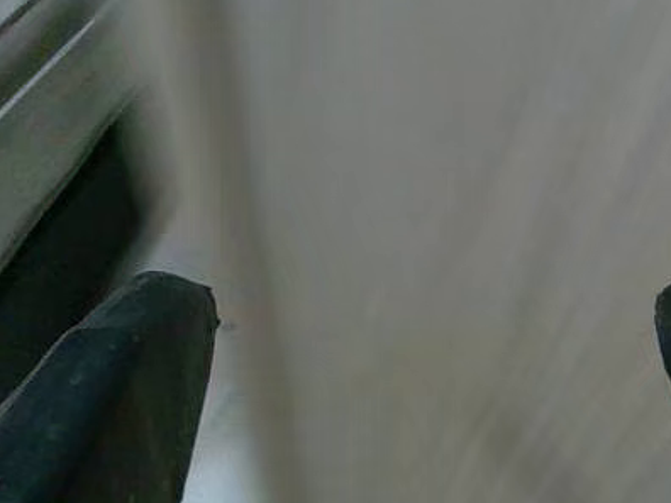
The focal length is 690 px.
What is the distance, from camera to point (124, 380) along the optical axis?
71 millimetres

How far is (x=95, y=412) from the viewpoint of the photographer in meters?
0.066

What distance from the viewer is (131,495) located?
7.3 cm

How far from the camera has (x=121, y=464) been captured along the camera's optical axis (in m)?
0.070

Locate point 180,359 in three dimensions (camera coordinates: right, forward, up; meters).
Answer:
(-0.019, 0.089, -0.014)

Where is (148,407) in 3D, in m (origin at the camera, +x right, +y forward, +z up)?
(-0.020, 0.077, -0.017)

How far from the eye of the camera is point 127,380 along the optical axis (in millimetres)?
71

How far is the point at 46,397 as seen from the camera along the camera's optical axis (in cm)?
6.7

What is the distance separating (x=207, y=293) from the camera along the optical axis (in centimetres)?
10.3

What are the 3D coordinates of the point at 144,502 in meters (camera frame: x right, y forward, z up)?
(-0.021, 0.078, -0.027)

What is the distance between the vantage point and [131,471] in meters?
0.073

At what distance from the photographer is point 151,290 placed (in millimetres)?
90
